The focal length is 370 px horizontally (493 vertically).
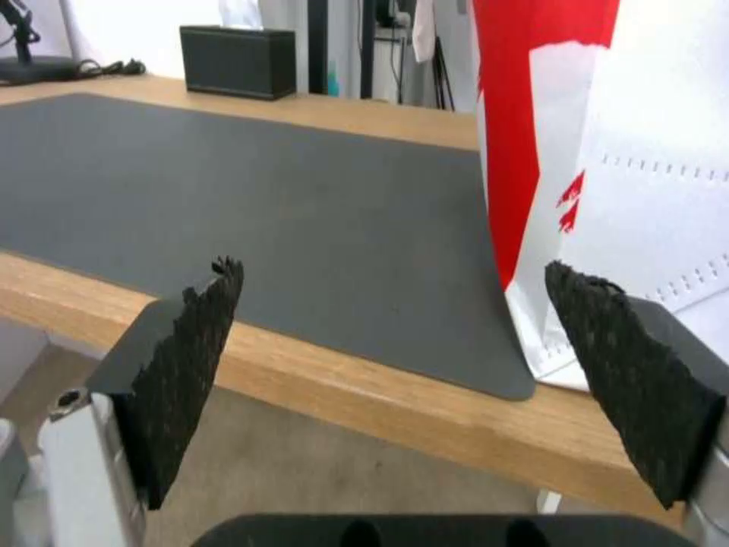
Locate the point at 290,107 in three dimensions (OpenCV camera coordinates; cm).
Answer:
(-14.6, -24.2, 72.4)

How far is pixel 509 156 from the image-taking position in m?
0.215

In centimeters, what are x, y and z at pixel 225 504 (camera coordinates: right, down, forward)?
(-35.2, 43.8, 92.8)

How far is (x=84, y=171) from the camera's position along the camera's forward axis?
42.8cm

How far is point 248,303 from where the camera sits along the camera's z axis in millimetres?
256

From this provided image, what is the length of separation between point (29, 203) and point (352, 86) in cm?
123.0

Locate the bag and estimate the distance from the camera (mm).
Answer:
(629,189), 172 mm

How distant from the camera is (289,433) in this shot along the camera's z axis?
110.0 centimetres

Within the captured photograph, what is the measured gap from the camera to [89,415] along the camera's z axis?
0.071 m

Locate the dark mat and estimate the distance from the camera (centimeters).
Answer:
[228,189], 40.5 centimeters

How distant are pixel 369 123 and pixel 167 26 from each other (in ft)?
1.984

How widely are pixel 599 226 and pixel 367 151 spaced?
0.373 meters

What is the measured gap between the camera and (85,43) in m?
0.977

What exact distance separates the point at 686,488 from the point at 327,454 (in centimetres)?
105.8

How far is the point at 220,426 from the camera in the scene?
3.596 ft

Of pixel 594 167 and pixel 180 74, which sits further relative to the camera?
pixel 180 74

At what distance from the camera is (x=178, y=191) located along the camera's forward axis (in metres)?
0.395

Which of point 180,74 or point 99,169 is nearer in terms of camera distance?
point 99,169

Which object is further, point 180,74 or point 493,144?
point 180,74
